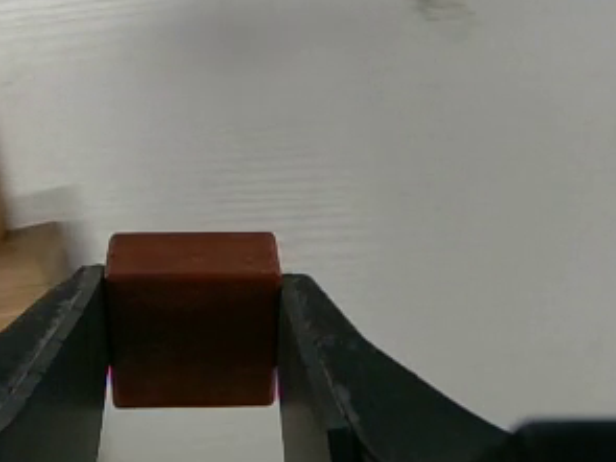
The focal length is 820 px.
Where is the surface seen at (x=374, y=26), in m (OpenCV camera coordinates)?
(0.020, -0.062, 0.248)

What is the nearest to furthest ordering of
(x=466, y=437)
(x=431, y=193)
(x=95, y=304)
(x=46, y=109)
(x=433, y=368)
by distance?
(x=466, y=437)
(x=95, y=304)
(x=46, y=109)
(x=431, y=193)
(x=433, y=368)

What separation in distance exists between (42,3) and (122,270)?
133 millimetres

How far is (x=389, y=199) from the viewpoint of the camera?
0.268 metres

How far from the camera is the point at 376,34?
0.249m

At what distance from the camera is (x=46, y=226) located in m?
0.252

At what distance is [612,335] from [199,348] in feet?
0.646

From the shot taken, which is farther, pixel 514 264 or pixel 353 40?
pixel 514 264

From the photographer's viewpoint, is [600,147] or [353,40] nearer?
[353,40]

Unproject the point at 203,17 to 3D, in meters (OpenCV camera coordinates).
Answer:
(-0.031, -0.064, 0.241)

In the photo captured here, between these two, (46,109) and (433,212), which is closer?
(46,109)

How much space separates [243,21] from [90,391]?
14.9cm

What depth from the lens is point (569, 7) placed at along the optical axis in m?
0.253

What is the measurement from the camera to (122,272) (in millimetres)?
134

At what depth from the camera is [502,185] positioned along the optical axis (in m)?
0.270

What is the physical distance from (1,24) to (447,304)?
17.0cm

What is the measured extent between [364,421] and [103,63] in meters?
0.188

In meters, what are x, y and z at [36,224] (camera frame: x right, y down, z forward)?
(-0.087, -0.002, 0.256)

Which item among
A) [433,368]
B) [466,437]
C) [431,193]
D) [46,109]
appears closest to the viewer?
[466,437]

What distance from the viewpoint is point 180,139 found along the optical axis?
0.830 ft

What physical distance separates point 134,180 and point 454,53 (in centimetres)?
10.7

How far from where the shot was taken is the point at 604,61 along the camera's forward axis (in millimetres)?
260

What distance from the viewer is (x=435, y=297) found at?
281mm
